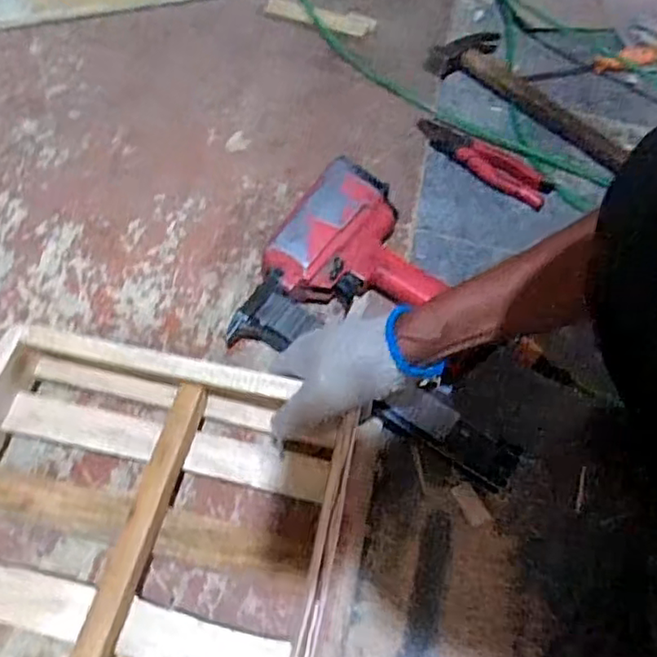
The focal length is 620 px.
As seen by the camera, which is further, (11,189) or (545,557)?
(11,189)

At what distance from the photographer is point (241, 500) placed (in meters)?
0.533

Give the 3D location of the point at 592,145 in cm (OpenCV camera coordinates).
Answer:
(36.4, -25.2, 85.4)

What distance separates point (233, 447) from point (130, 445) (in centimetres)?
8.8

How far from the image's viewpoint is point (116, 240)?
2.235ft

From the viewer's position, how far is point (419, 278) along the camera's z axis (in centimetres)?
63.3

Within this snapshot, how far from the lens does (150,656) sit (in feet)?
1.473

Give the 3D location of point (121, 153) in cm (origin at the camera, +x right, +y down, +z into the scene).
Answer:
(-25.4, -21.5, 76.2)

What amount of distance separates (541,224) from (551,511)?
0.355 meters

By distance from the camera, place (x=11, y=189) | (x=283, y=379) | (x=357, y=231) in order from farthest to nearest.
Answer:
(x=11, y=189), (x=357, y=231), (x=283, y=379)

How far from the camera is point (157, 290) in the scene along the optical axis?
2.121 ft

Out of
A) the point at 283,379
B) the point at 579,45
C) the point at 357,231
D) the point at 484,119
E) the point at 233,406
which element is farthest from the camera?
the point at 579,45

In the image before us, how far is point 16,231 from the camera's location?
0.675 m

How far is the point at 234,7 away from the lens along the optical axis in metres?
0.928

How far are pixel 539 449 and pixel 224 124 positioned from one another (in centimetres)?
53.4

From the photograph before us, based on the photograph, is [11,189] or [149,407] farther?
[11,189]

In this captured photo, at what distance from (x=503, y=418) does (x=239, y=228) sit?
34.9 centimetres

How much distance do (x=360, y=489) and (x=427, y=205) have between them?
1.193 ft

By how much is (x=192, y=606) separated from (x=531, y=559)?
0.291 metres

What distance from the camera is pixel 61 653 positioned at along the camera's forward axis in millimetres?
462

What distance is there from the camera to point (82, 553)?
507 mm

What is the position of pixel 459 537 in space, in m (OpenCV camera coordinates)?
(0.117, 0.186, 0.552)
